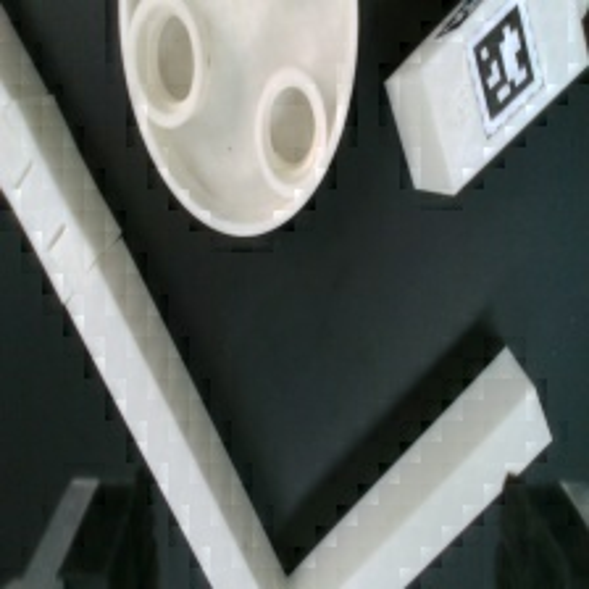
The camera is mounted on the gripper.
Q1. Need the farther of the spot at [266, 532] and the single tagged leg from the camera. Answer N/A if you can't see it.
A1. spot at [266, 532]

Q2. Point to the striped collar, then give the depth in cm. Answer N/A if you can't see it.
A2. N/A

